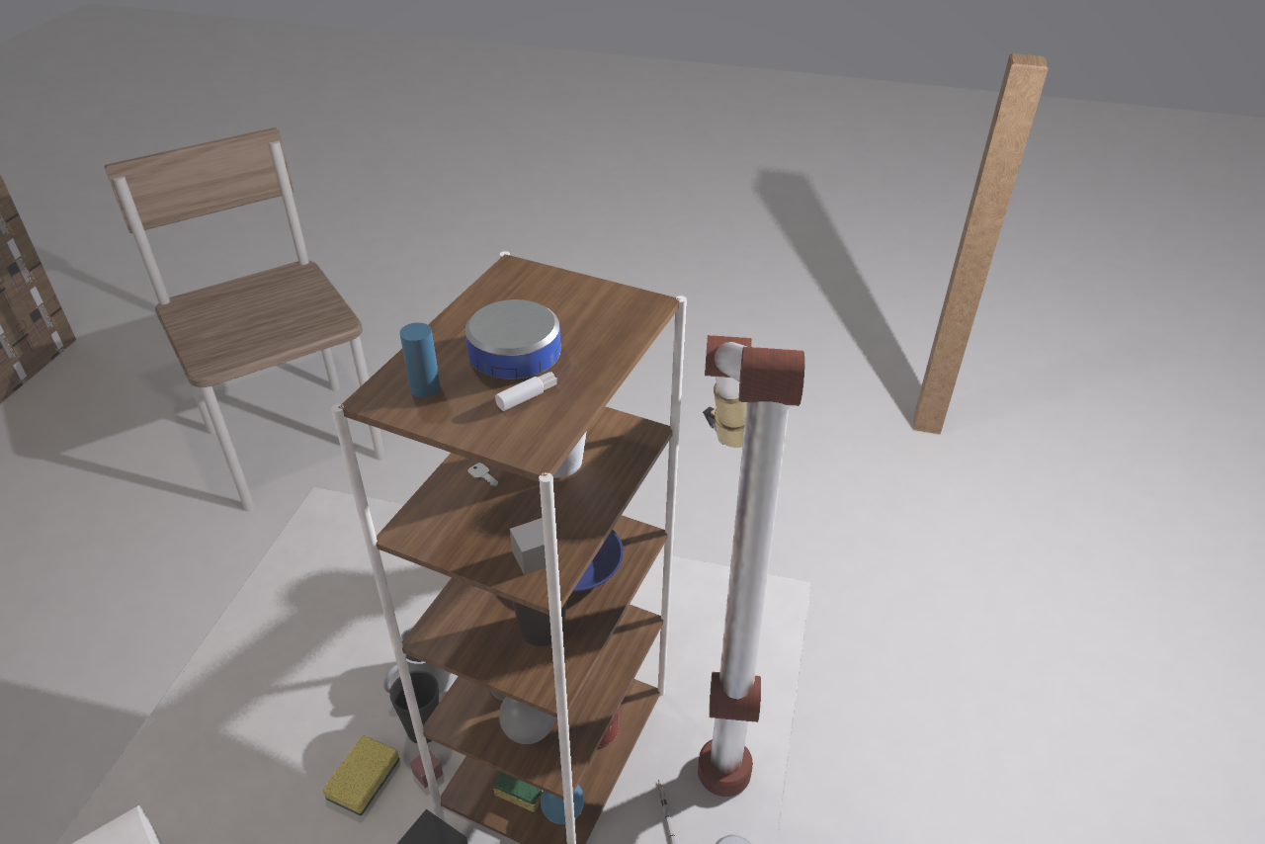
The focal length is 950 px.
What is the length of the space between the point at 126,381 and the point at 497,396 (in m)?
2.659

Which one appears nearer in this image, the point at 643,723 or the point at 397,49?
the point at 643,723

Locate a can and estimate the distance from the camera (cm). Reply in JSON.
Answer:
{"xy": [513, 339], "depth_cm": 83.3}

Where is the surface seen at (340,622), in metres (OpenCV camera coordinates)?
(-0.460, 0.315, 1.489)

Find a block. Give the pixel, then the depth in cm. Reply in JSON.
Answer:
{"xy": [529, 546], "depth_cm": 88.0}

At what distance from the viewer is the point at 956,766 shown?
2030 mm

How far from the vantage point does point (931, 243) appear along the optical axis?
3.714 metres

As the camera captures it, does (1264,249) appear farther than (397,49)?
No

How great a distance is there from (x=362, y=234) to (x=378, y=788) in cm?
283.9

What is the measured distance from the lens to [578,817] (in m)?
1.243

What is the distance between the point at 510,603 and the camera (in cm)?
108.3

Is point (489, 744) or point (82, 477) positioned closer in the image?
point (489, 744)

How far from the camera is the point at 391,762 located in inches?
50.78

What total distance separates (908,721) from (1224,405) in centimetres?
167.3

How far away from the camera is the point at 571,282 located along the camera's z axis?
970 millimetres

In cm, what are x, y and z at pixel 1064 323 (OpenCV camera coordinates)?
(151.0, -34.3, 330.2)

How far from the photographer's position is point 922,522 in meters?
2.574

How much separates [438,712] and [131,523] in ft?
5.805

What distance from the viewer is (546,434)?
0.791m
